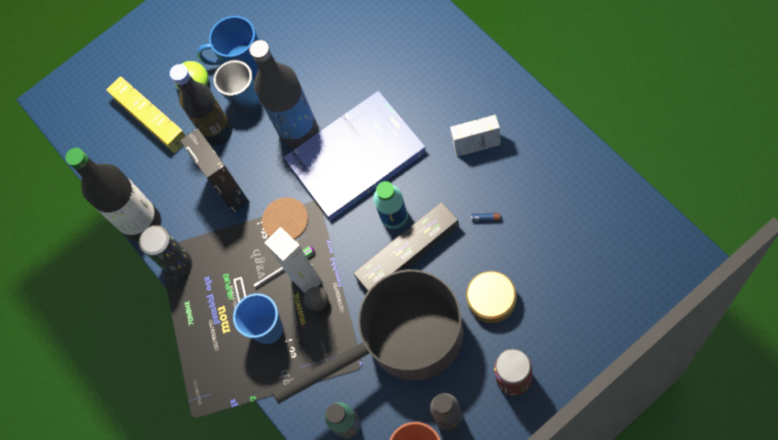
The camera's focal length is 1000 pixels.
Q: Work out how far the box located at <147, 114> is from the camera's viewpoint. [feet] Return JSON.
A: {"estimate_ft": 6.3}
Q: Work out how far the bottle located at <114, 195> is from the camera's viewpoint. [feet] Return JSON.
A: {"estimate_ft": 5.5}
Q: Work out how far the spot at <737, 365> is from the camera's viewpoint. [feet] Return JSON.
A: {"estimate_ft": 8.1}
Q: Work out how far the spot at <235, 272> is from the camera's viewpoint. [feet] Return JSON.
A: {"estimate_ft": 5.9}
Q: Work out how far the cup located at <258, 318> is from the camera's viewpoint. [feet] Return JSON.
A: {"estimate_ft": 5.8}
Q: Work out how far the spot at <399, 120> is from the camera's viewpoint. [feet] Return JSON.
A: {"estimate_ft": 6.1}
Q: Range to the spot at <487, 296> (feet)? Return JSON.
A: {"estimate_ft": 5.6}
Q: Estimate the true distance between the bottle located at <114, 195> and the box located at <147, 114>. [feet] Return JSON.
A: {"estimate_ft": 0.9}
